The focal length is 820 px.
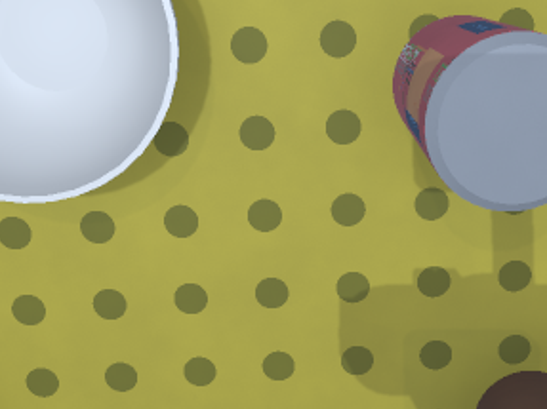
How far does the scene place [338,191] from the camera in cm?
42.3

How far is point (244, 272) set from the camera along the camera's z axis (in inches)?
17.22

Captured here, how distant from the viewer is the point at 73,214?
43.2 cm

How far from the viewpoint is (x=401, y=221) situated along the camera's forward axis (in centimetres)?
42.6

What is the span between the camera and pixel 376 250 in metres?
0.431

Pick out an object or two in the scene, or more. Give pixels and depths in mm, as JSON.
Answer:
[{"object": "can", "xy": [500, 111], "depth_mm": 287}, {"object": "bowl", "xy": [10, 38], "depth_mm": 405}]

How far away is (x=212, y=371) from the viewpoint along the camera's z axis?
0.454 m

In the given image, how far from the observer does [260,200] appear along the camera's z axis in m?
0.426

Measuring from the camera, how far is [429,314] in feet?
1.444

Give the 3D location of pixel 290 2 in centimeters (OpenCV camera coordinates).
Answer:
(0.9, -9.8, 39.9)

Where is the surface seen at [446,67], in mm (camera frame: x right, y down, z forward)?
(62, -49, 288)
